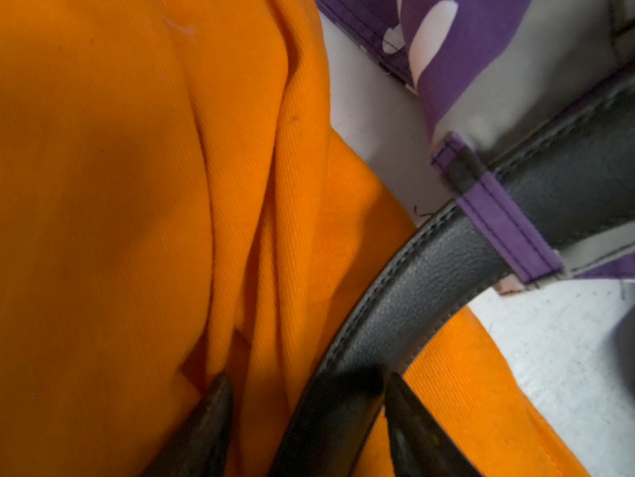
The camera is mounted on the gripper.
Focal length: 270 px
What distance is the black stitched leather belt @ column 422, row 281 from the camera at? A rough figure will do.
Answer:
86 mm.
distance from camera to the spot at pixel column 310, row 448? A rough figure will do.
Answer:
80 mm.
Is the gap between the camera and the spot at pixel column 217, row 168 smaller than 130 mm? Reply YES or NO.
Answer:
YES.
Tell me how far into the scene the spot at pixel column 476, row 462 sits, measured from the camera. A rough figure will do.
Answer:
95 mm.
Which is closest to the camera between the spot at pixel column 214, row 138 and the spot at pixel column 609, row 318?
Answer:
The spot at pixel column 214, row 138.
